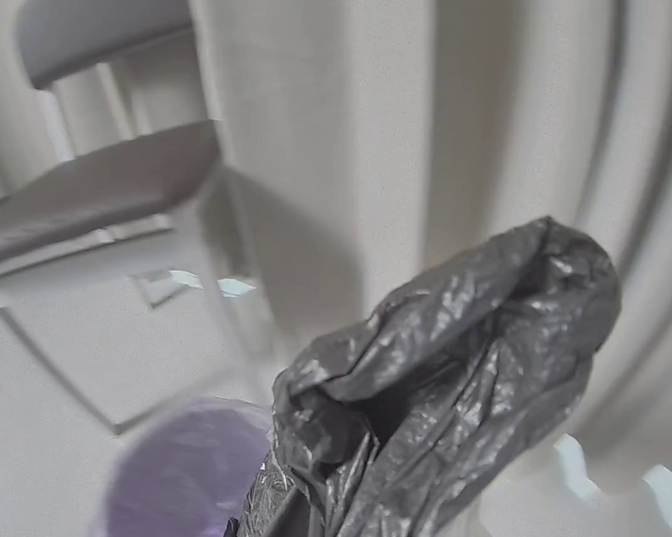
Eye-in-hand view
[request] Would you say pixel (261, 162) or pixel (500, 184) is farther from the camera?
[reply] Pixel (261, 162)
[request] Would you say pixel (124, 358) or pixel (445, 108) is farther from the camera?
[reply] Pixel (124, 358)
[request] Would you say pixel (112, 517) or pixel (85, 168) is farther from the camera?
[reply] Pixel (85, 168)
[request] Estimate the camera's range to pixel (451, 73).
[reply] 22.7 centimetres
